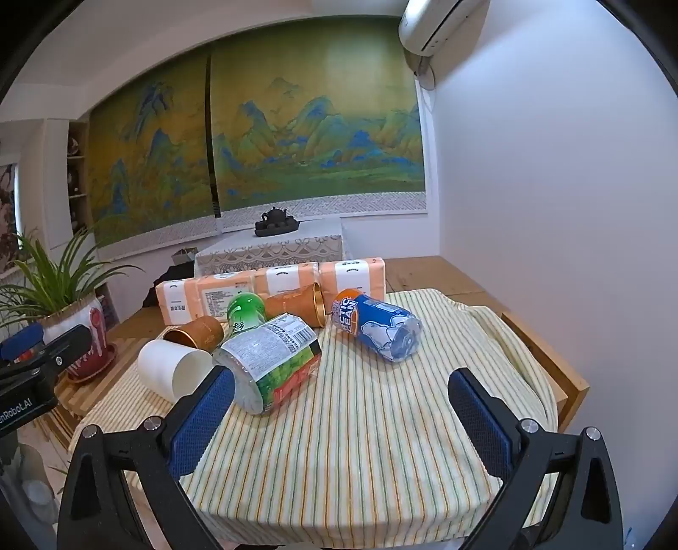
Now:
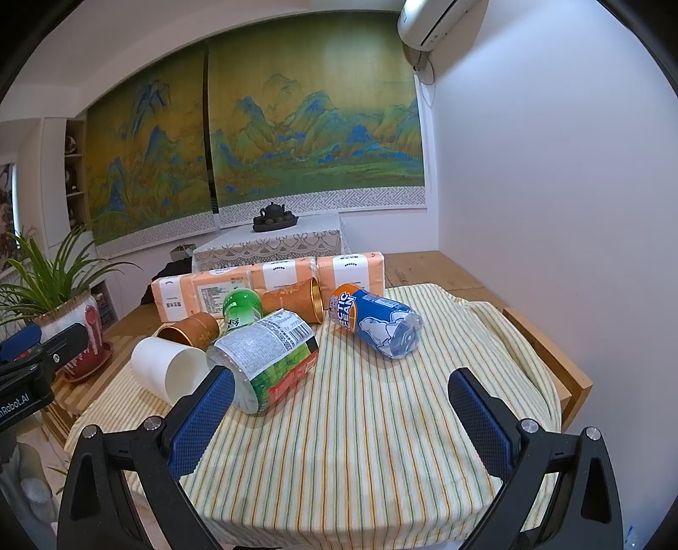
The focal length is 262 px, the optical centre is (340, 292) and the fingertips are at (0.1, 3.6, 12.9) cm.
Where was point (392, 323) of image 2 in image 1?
[393, 327]
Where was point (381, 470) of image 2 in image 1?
[382, 468]
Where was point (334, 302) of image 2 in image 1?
[336, 306]
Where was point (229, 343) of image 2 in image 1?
[235, 346]
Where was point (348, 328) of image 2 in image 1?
[349, 332]
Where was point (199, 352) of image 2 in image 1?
[205, 354]
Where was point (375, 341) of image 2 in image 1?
[376, 345]
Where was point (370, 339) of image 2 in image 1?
[371, 343]
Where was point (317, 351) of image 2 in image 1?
[319, 354]
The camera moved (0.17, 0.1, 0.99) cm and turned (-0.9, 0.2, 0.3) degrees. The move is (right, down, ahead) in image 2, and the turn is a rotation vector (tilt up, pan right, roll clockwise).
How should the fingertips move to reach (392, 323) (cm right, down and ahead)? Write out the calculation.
Match in image 1: (393, 327)
Lens distortion: small
Corrected for the turn = (393, 327) rotated by (0.9, -0.2, -0.3) degrees = (392, 323)
Shift in x = 392 - 392 = 0 px, too small to triangulate
Depth by eye ≈ 28.8 cm
Right of the camera ≈ 5.9 cm
Down from the camera ≈ 3.4 cm
From the fingertips = (right, down, depth) - fingertips = (5.9, 3.4, 28.8) - (0.1, 3.6, 12.9) = (5.8, -0.2, 15.9) cm
Would closing now pinch that exact spot? no
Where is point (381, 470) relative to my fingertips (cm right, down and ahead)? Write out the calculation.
Match in image 1: (382, 468)
Lens distortion: too large to triangulate
Depth by eye ≈ 17.7 cm
Right of the camera ≈ 3.4 cm
Down from the camera ≈ 14.6 cm
From the fingertips = (right, down, depth) - fingertips = (3.4, 14.6, 17.7) - (0.1, 3.6, 12.9) = (3.3, 11.0, 4.8) cm
Would closing now pinch that exact spot? no
